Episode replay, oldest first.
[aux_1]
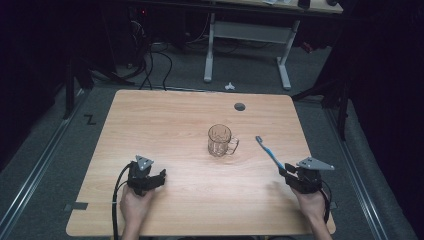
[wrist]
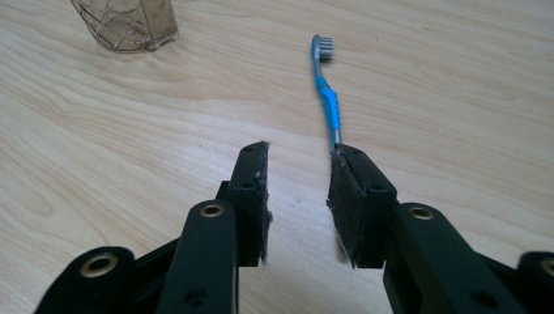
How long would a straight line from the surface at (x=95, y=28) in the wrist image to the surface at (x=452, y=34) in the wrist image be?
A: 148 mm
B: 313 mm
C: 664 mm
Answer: B
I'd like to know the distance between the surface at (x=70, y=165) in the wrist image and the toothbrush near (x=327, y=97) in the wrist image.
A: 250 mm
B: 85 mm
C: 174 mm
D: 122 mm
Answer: C
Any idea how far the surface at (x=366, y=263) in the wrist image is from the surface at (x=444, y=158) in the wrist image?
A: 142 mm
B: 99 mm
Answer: A
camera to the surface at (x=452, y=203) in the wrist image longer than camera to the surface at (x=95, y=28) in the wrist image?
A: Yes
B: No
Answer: B
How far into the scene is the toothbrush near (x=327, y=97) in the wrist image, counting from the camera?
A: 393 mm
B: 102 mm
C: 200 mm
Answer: C
